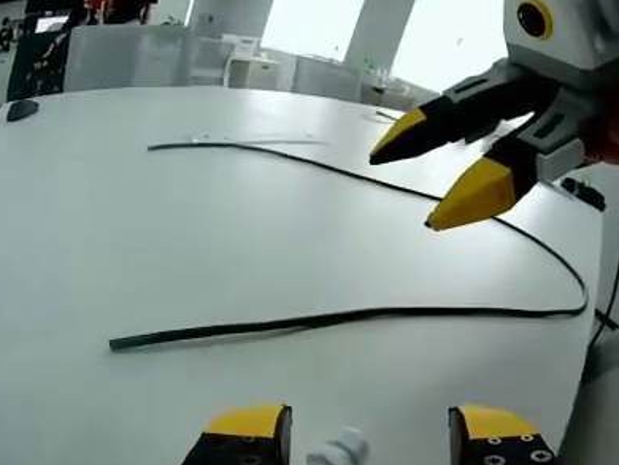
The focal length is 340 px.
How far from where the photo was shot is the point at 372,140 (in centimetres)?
81.6

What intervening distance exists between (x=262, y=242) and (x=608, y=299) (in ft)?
8.621

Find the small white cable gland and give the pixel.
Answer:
[337, 456]

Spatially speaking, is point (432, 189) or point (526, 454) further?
point (432, 189)

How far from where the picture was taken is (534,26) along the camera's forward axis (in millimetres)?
137

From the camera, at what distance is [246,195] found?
38.5 cm

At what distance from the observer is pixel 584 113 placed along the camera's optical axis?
0.430 ft

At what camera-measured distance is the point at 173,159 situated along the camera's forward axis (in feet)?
1.440

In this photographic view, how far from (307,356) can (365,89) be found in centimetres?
269.7

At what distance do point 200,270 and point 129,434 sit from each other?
0.144m

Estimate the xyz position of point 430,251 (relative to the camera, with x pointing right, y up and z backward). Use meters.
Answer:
(0.140, -0.021, -0.370)

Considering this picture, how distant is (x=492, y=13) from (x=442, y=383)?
3.098 metres

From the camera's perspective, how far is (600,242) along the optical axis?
0.681 meters

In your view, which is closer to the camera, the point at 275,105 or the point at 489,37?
the point at 275,105

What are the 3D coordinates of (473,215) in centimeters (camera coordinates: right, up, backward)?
(8.2, 1.0, -15.5)

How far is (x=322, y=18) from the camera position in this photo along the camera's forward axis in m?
3.565

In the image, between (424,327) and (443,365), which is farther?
(424,327)

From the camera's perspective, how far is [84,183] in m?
0.333
